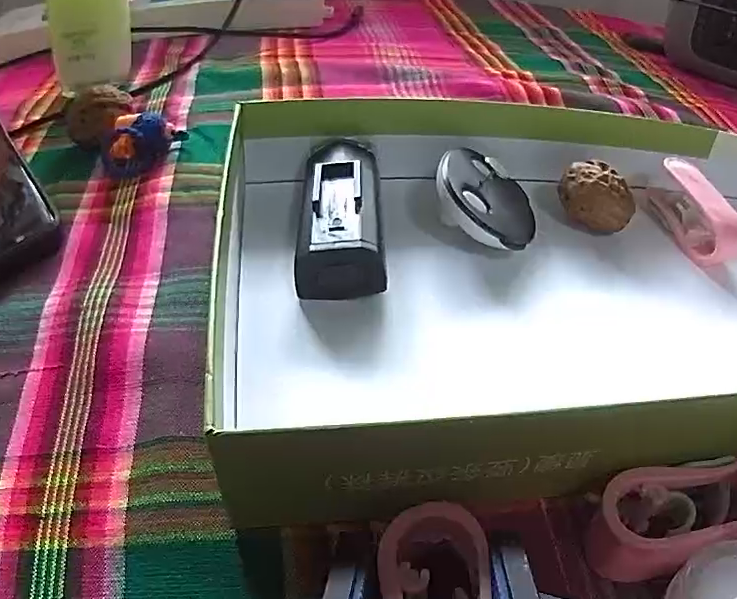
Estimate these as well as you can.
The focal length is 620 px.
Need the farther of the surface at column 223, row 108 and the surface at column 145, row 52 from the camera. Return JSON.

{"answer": "surface at column 145, row 52"}

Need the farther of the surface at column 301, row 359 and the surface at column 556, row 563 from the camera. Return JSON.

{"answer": "surface at column 301, row 359"}

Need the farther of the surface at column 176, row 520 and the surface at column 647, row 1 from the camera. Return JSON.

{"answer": "surface at column 647, row 1"}

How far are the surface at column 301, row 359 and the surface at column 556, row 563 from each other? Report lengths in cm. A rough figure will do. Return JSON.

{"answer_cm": 9}

